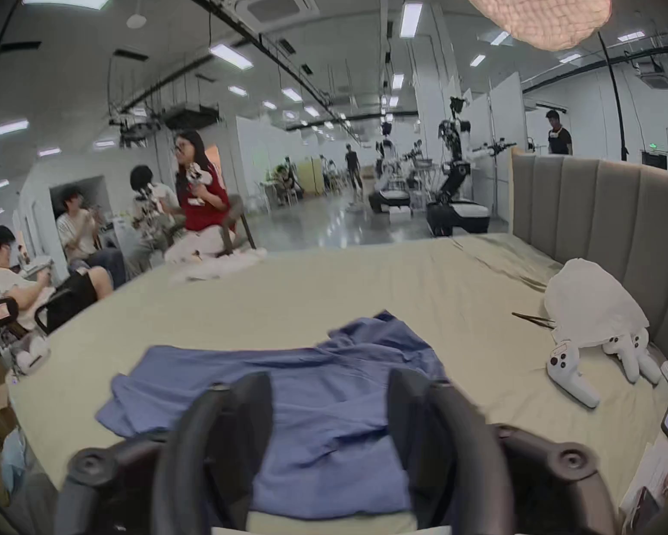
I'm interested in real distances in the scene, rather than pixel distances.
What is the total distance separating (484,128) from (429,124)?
2.596 meters

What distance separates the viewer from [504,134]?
217.9 centimetres

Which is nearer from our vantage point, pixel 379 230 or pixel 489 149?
pixel 489 149

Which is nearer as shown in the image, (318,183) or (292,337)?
(292,337)

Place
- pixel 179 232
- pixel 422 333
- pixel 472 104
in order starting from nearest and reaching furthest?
pixel 422 333 < pixel 179 232 < pixel 472 104

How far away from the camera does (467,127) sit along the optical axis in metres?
1.928

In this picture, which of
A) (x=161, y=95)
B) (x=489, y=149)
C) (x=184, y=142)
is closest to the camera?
(x=184, y=142)

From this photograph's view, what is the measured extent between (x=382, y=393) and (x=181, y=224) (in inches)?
75.60

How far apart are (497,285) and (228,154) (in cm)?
768.9

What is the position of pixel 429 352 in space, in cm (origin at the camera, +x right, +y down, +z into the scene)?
(16.7, 14.8, 39.1)

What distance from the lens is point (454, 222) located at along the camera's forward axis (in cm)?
231.1

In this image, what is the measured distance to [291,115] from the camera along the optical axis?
684.8 centimetres

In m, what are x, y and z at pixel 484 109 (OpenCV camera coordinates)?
(2.124, -2.214, 2.556)

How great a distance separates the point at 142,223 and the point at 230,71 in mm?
6444

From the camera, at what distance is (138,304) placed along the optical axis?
76.9cm

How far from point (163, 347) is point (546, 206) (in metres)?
1.240

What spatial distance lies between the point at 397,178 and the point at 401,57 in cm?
413.8

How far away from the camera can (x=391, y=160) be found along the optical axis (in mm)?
3711

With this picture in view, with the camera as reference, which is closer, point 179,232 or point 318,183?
point 179,232

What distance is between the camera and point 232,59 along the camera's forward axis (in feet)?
10.888

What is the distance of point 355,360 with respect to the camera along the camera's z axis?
40.9 centimetres

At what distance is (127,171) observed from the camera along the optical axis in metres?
5.308

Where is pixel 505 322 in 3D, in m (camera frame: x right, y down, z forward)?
(0.366, 0.117, 0.434)
